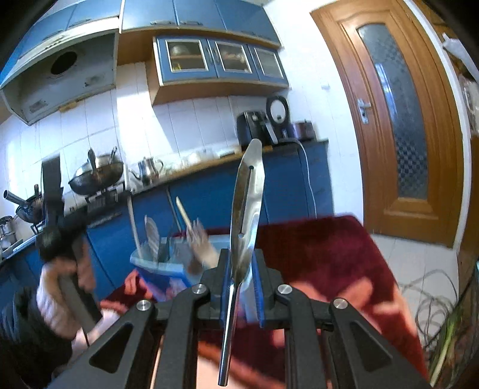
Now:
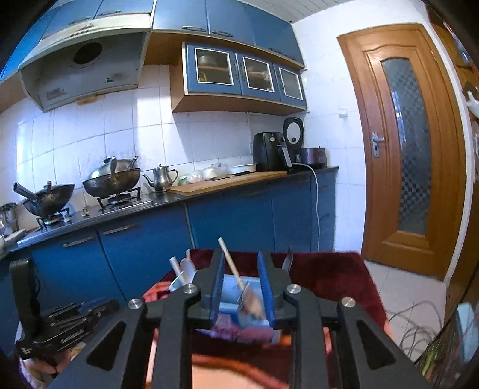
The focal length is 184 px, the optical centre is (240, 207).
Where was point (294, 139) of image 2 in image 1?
[279, 117]
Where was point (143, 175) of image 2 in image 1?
[129, 170]
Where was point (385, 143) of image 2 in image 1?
[373, 109]
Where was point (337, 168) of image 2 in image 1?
[327, 140]
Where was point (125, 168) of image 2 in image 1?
[106, 162]
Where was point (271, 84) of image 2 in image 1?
[248, 65]
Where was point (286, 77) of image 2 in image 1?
[263, 57]
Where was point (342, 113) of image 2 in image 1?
[324, 85]
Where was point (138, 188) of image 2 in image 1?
[123, 182]
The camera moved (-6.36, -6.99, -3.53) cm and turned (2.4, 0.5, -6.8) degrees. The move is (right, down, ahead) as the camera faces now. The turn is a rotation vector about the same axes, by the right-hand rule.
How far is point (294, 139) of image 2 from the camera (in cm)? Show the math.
Match in image 1: (279, 117)
Lens distortion: too large to triangulate
Depth by eye ≈ 147.0 cm
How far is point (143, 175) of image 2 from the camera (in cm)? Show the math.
Match in image 1: (129, 170)
Lens distortion: too large to triangulate
Depth by eye ≈ 102.3 cm
